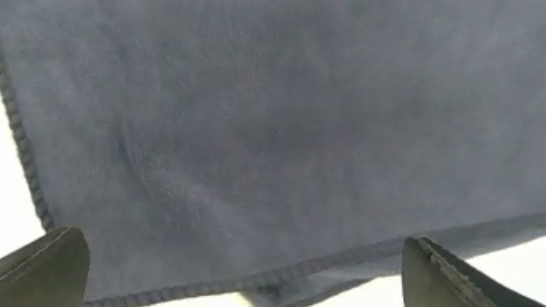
### To get my fingers lined up with the slate towel at (306, 27), which way and how far do I move sideways? No need to be exact.
Right 2 centimeters

